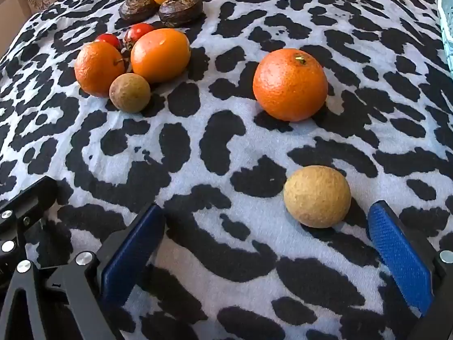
Query: Seen through the front of a slide of this image, which side holds the tan round fruit at (316, 202), right or left? Return JSON.
Result: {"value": "right"}
Query: If the tan round fruit at (316, 202) were dragged vertically to the bottom of the photo, would the bottom-left quarter contain it? Return JSON.
Result: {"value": "no"}
